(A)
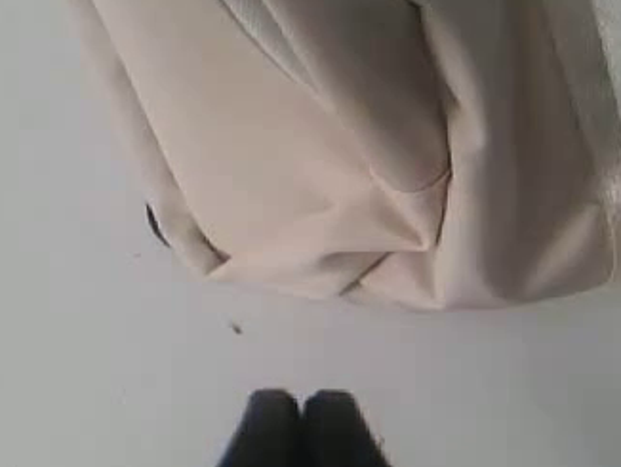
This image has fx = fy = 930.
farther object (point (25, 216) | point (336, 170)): Point (25, 216)
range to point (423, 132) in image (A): 223 millimetres
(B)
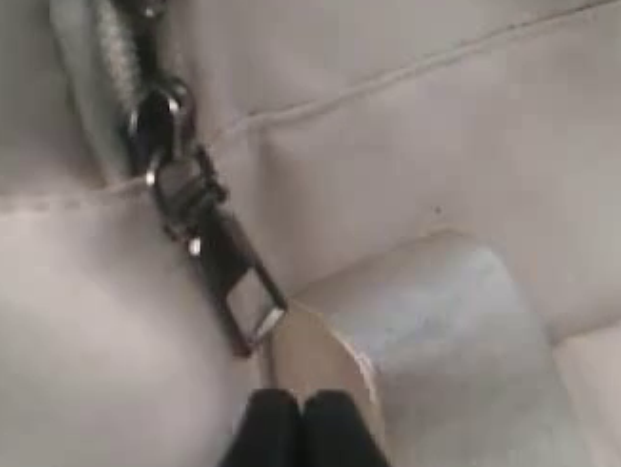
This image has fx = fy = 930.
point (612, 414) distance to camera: 221 millimetres
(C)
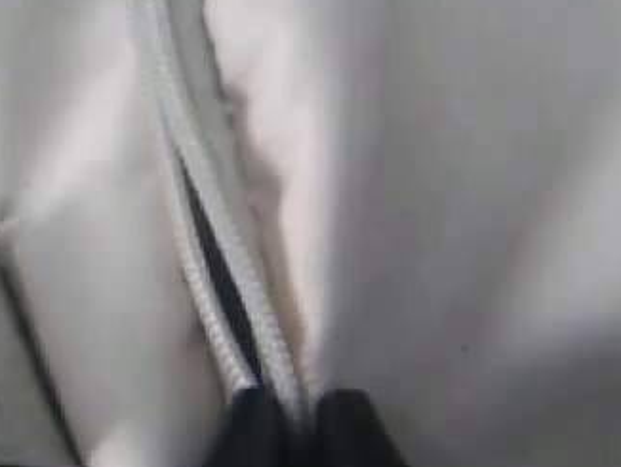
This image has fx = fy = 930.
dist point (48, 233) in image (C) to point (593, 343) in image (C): 88 millimetres
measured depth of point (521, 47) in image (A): 215 millimetres
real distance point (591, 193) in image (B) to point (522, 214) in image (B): 20 millimetres
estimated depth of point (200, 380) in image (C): 135 millimetres
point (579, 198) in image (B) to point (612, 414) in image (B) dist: 51 millimetres
